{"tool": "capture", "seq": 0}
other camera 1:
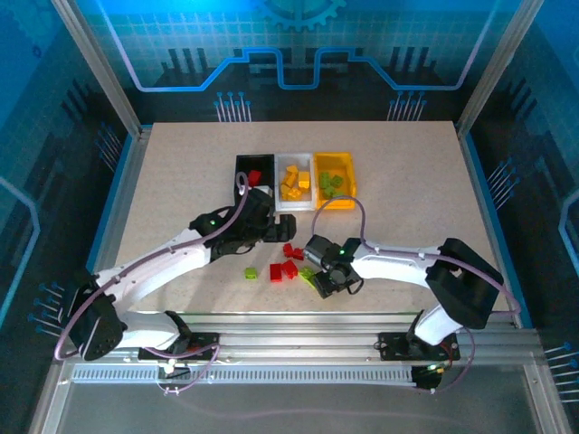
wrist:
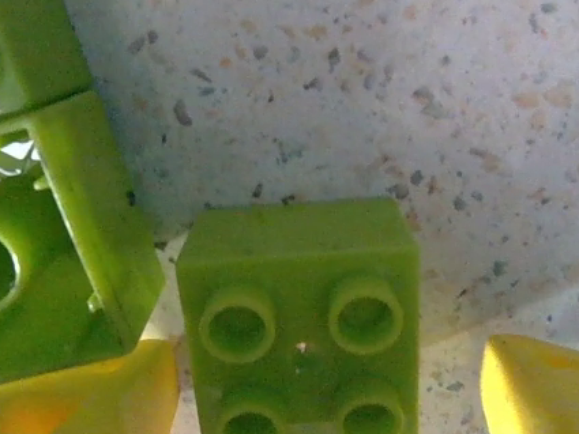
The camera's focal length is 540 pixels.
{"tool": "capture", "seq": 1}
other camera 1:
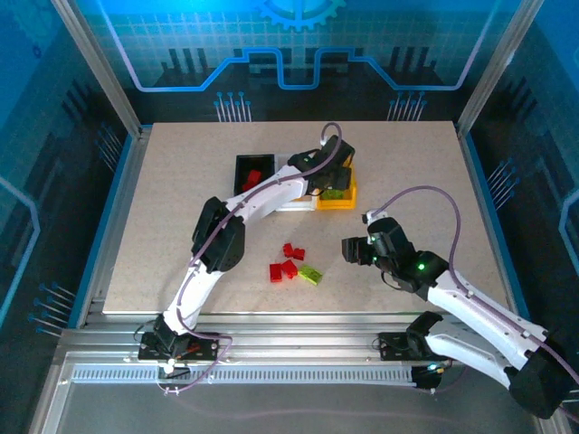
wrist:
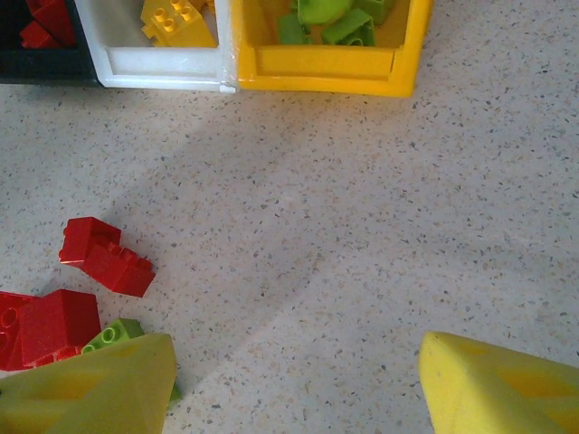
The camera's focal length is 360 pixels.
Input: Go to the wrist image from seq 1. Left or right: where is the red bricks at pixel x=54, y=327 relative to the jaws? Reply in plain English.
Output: The lateral correction needed for the red bricks at pixel x=54, y=327 is to the left.
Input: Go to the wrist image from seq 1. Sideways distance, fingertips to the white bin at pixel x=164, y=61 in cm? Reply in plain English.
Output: To line the gripper up with the white bin at pixel x=164, y=61, it needs to move 10 cm left.
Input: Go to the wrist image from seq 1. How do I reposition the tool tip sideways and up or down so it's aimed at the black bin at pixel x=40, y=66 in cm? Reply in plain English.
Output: Getting the TCP in line with the black bin at pixel x=40, y=66 takes 21 cm left and 6 cm up.
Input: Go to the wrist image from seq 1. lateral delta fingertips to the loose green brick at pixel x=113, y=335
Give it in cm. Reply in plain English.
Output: To line the gripper up with the loose green brick at pixel x=113, y=335, it needs to move 11 cm left.
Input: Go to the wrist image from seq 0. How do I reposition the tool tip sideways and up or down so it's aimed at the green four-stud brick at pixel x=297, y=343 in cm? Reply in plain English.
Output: Centering the claw on the green four-stud brick at pixel x=297, y=343 means moving it 0 cm left and 2 cm up.
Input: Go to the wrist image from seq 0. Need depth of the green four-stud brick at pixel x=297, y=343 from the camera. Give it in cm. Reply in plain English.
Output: The green four-stud brick at pixel x=297, y=343 sits 7 cm from the camera.
